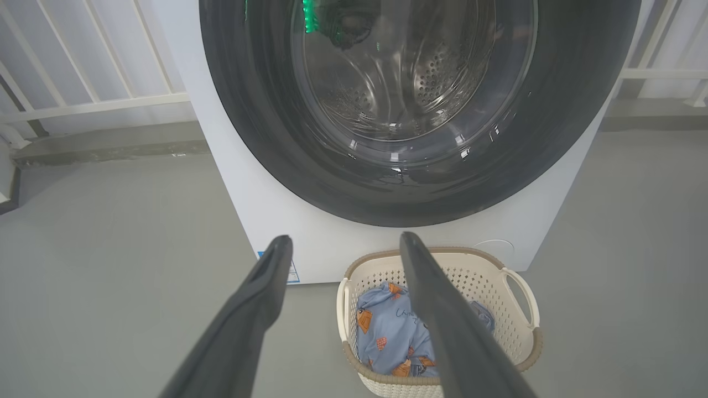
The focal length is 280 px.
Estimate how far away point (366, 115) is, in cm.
41.1
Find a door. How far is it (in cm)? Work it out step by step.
Location: (260, 139)
Edges: (227, 113), (598, 113)
Apparent size = 598 − 227 = 371 px
Actual size ≈ 45.3 cm
Distance from the camera = focal length × actual size / apparent size = 280 × 45.3 / 371 = 34.2 cm
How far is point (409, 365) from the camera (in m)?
0.41
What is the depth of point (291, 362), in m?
0.48
